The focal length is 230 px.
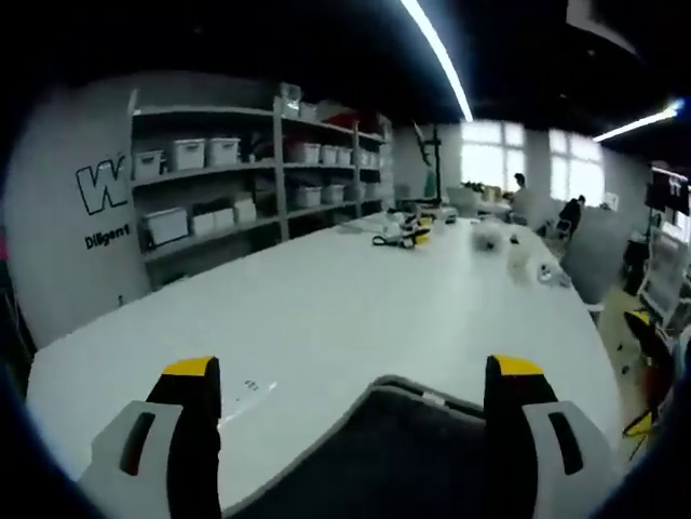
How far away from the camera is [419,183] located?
5.165 metres

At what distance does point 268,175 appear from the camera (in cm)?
271.7

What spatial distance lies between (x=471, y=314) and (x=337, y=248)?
614 millimetres

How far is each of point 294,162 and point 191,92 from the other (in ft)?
5.259

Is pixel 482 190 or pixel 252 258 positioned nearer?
pixel 252 258

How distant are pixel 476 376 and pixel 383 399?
0.154 meters

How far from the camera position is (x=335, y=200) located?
3.223 metres

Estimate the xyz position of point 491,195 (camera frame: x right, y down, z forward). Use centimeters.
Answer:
(212.6, -95.0, 288.2)

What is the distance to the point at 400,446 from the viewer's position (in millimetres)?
184

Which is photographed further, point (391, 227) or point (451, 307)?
point (391, 227)

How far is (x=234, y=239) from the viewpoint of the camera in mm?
2467

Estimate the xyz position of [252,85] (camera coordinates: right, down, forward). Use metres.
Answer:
(-1.256, -2.231, 2.167)

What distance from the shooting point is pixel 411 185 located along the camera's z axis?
526.1 centimetres

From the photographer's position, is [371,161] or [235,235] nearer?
[235,235]

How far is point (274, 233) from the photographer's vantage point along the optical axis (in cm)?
295.3

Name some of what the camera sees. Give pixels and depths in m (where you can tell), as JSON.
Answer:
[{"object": "white table", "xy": [324, 314], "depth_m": 0.479}, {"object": "dark grey folded towel", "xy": [405, 460]}]

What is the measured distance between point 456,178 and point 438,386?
546.0 cm

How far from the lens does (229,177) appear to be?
90.49 inches
